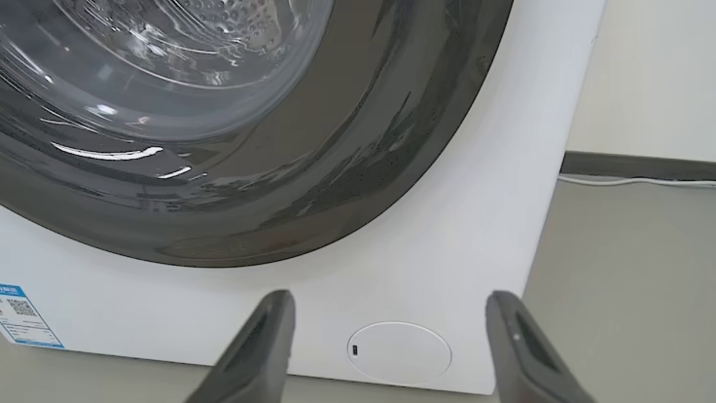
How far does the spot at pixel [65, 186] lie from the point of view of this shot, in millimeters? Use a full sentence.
The spot at pixel [65, 186] lies at roughly 367mm from the camera.
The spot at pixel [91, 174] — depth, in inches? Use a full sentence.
Along the camera's viewing axis, the spot at pixel [91, 174] is 14.2in out.
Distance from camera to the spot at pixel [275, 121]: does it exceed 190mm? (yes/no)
yes
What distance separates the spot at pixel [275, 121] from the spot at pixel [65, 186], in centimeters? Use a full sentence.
The actual distance between the spot at pixel [275, 121] and the spot at pixel [65, 186] is close to 18.0cm.
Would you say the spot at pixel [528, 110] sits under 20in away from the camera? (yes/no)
yes
